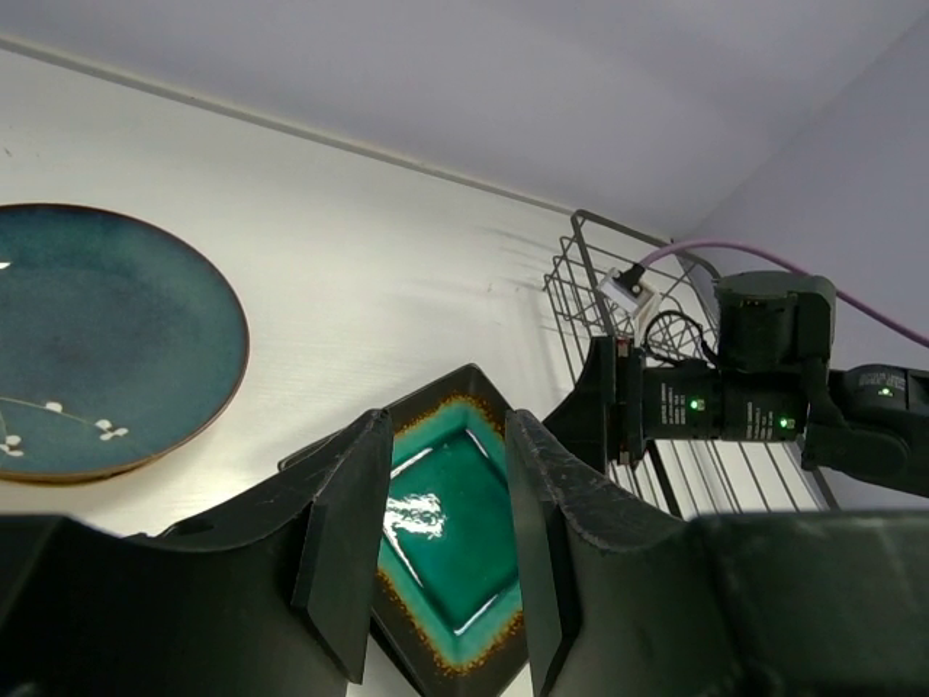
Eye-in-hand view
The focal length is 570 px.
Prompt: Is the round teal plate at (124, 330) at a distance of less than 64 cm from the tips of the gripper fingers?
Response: yep

